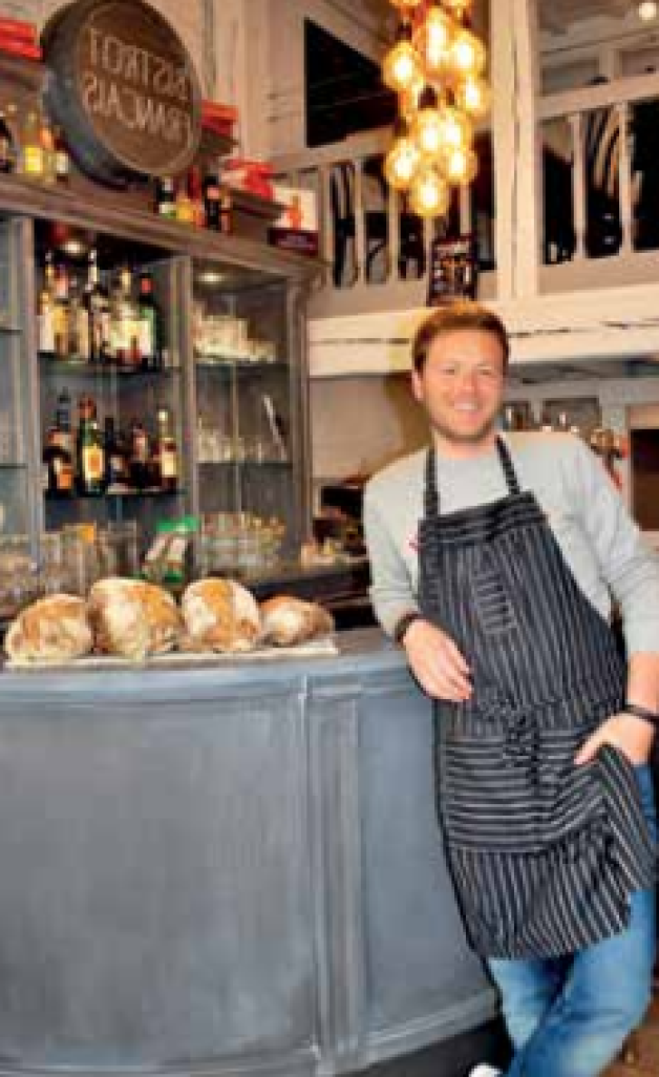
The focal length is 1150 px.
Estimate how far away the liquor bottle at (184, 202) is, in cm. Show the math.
Opposite edges: (184, 184), (187, 224)
Actual span: about 15.4 cm
Apparent span = sqrt((187 - 184)^2 + (224 - 184)^2) = 40 px
Distance = focal length * actual span / apparent span = 1150 * 15.4 / 40 = 442.8 cm
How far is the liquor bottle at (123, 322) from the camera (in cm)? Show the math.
Opposite edges: (124, 267), (124, 364)
Actual span: about 36.4 cm
Apparent span = 364 - 267 = 97 px
Distance = focal length * actual span / apparent span = 1150 * 36.4 / 97 = 431.5 cm
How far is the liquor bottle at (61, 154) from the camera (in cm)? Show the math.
Opposite edges: (55, 131), (58, 181)
Actual span: about 17.4 cm
Apparent span = sqrt((58 - 55)^2 + (181 - 131)^2) = 50 px
Distance = focal length * actual span / apparent span = 1150 * 17.4 / 50 = 400.2 cm
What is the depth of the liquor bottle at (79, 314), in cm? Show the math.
Opposite edges: (79, 280), (81, 362)
Actual span: about 29.4 cm
Apparent span = sqrt((81 - 79)^2 + (362 - 280)^2) = 82 px
Distance = focal length * actual span / apparent span = 1150 * 29.4 / 82 = 412.3 cm
